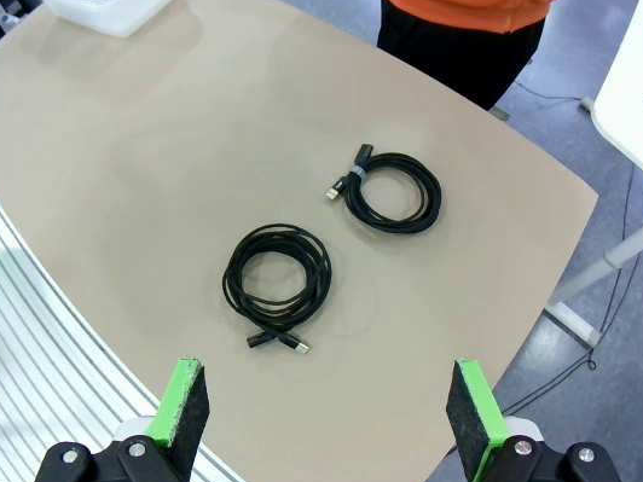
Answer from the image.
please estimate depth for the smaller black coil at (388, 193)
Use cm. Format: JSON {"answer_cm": 56.7}
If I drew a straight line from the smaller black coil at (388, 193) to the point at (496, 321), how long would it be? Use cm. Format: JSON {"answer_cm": 21.4}
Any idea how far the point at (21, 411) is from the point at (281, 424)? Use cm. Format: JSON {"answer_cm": 51.5}
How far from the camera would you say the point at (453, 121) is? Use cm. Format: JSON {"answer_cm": 61.0}
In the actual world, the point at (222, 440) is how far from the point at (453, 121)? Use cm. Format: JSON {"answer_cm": 53.2}
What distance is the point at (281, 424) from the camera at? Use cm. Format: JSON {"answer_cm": 46.3}
